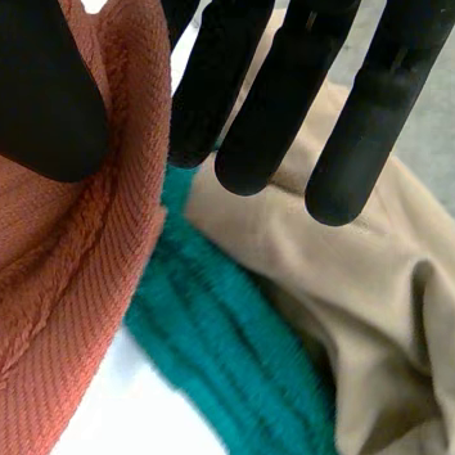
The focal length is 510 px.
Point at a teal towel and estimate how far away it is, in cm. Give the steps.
Pixel: (235, 368)
Opposite edges: (188, 398), (292, 329)
Apparent span = sqrt((292 - 188)**2 + (398 - 329)**2) = 125 px
Actual span ~ 5.3 cm
Depth = focal length * actual span / apparent span = 510 * 5.3 / 125 = 21.6 cm
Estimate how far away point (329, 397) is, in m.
0.200
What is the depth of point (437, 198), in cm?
56.1
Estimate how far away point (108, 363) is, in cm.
19.8
